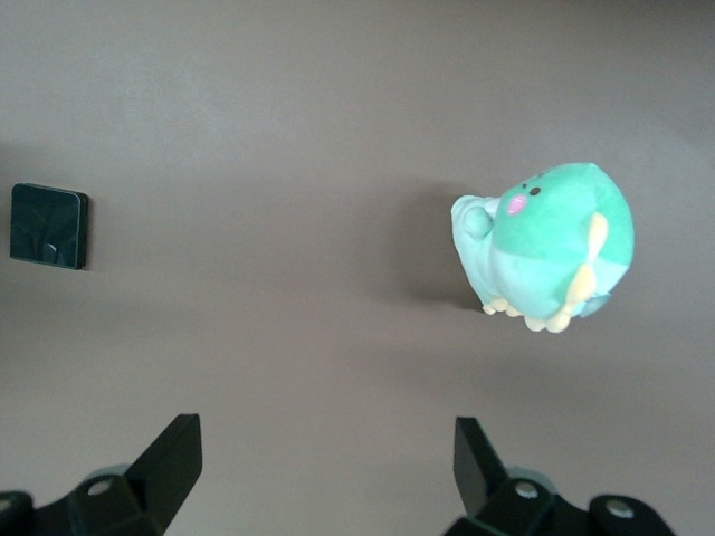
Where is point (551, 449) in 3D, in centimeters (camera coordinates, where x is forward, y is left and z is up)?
(53.3, -23.7, -22.4)

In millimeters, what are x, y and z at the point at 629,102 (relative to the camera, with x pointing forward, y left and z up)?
(462, -291, 181)

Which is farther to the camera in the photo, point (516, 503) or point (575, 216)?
point (575, 216)

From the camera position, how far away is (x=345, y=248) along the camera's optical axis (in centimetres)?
48.5

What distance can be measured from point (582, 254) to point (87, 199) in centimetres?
49.1

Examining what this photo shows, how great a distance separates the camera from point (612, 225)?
30.8cm

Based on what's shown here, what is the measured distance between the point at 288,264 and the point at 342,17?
0.27 metres

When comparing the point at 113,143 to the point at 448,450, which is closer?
the point at 113,143

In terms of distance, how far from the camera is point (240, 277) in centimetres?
48.9

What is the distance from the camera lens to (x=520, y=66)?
0.45 metres

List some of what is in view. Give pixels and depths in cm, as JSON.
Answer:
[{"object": "phone", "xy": [50, 227], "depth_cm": 46.1}]

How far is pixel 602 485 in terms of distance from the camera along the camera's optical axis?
0.54m

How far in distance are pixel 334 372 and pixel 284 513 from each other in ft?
0.66

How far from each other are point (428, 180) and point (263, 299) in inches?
9.01

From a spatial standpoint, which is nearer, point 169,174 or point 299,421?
point 169,174

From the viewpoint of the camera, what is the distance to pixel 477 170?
473mm

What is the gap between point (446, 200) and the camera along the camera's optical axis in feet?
1.57

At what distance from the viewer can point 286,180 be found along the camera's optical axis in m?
0.47
